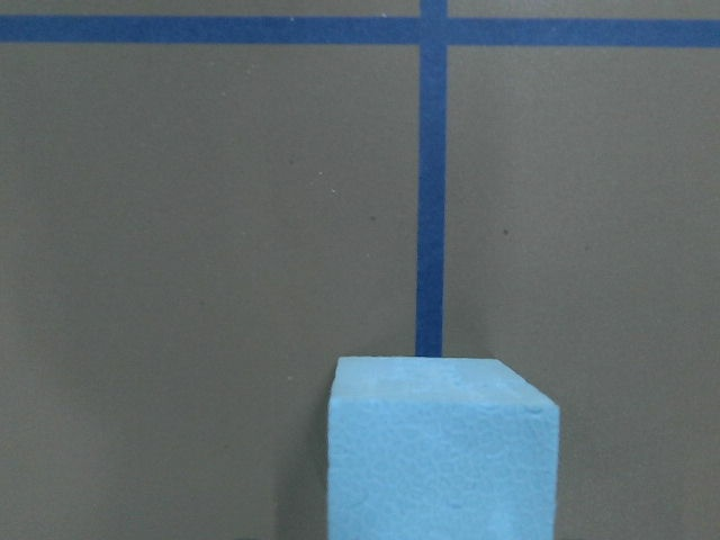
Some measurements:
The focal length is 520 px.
- Estimate the real-world distance between the spot at (281, 406) and the spot at (496, 280). I need it in mm. Tell me briefly.
- Best guess: 102 mm.
- Give me the range from the camera to the spot at (370, 107). I need it in mm. Tell me briefly.
- The depth is 212 mm.
- how far between the spot at (105, 198) and the spot at (441, 496)
I need it in mm. Tell me briefly.
- Around 174 mm, point to point.
- Tell me how far into the scene the spot at (281, 406) sits, measured from the camera. I need it in mm. Tell me briefly.
- Looks like 215 mm.
- Check whether the distance from the camera to the spot at (36, 425) exceeds 380 mm.
- no
